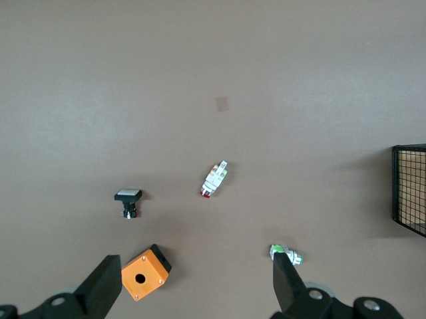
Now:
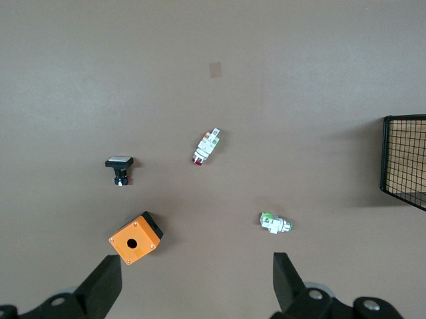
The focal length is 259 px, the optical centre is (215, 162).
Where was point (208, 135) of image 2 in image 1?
[216, 168]
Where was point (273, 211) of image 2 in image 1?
[283, 243]
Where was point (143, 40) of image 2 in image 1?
[152, 77]
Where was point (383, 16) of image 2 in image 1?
[384, 51]
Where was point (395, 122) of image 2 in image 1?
[403, 152]
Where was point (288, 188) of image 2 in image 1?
[298, 219]
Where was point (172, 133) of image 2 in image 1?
[180, 166]
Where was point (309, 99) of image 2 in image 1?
[315, 130]
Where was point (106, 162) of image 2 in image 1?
[115, 196]
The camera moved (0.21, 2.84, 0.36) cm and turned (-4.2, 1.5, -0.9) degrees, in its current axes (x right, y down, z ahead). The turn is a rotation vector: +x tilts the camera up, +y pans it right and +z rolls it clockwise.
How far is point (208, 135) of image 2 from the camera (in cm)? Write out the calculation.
In image 1: (216, 168)
Lens distortion: small
With the camera's turn undone = (216, 168) rotated by (4.2, -1.5, 0.9) degrees = (209, 149)
Shift in y = 149 - 135 = 14 px
Pixels from centre = 149 - 162 = -13 px
Depth = (focal length * move down - pixels from centre * move ahead) / shift = (259 * 2.84 - (-13) * 0.36) / 14 = (735.56 - (-4.68)) / 14 = 740.24 / 14 = 52.9 cm
